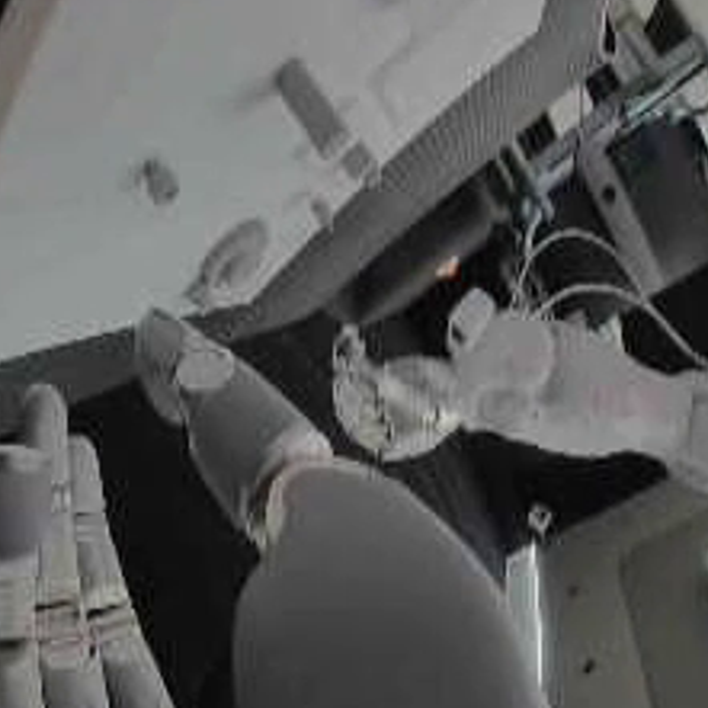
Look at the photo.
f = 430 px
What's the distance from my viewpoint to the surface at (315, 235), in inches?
It's about 19.6 inches away.
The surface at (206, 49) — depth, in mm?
Close to 149 millimetres.
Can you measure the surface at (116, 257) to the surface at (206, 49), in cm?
Approximately 12.1 centimetres.
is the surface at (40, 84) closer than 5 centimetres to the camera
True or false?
False
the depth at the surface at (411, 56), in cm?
Maybe 27.9 centimetres.
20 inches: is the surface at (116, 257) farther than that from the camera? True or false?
False
